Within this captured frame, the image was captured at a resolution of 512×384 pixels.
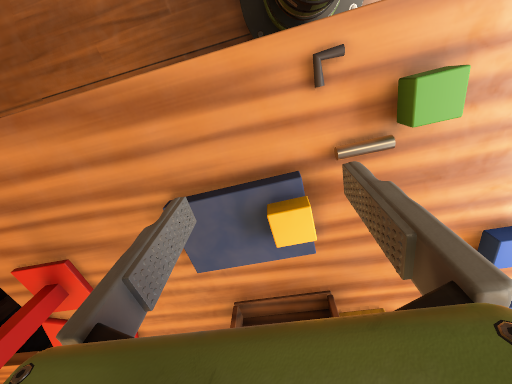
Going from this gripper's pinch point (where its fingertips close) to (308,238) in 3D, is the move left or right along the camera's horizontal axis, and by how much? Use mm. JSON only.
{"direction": "right", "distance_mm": 57}

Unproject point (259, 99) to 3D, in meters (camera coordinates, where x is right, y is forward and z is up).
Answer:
(0.004, 0.233, 0.100)

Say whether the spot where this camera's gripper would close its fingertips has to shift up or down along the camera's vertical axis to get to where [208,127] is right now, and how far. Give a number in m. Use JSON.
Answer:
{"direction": "up", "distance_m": 0.077}

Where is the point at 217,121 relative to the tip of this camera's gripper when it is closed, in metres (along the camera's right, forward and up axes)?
(-0.049, 0.100, 0.082)

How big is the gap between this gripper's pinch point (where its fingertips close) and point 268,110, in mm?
130

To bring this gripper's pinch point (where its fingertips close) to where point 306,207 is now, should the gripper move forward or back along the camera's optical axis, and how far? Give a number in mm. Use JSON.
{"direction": "forward", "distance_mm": 91}

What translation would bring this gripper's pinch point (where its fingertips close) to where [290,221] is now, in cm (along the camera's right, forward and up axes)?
(3.4, 10.0, -3.1)

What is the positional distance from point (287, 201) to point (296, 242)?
51 millimetres

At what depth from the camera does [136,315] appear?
0.302 ft

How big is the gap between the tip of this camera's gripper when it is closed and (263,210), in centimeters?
12.7

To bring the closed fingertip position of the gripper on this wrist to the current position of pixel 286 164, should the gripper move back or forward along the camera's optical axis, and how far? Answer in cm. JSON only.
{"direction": "forward", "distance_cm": 11.9}

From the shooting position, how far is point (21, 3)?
0.802 meters

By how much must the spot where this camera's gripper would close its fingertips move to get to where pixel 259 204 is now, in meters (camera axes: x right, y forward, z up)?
(-0.001, 0.122, -0.013)

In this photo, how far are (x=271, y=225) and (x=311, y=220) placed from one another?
0.046 meters

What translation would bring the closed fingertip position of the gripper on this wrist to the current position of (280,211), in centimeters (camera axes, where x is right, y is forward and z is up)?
(2.3, 9.7, -2.0)

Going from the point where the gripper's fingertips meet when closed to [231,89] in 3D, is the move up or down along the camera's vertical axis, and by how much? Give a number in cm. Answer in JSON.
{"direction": "up", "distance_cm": 11.1}

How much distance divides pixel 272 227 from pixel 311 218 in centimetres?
4.5

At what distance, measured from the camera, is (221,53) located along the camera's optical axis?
0.707 feet

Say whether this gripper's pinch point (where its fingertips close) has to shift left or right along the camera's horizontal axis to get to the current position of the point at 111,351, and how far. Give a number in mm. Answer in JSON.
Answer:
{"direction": "left", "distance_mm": 37}

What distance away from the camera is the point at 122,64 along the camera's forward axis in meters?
0.879
